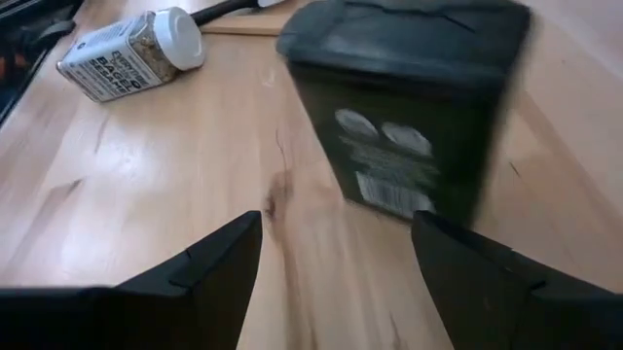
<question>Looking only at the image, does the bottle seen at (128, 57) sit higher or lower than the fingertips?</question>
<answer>higher</answer>
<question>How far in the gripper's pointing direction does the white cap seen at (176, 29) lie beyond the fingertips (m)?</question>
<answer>0.161 m</answer>
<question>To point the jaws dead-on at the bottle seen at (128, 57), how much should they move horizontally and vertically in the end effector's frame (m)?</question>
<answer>left by 0.148 m and up by 0.055 m</answer>
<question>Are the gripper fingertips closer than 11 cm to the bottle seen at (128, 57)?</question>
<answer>nope</answer>
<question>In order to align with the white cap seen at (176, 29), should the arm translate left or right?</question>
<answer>left</answer>
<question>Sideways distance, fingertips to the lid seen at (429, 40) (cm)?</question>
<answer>right by 1.5 cm</answer>
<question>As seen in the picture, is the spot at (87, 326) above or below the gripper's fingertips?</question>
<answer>below</answer>
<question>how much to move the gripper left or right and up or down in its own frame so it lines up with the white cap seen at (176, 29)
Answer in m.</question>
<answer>left by 0.110 m and up by 0.075 m</answer>
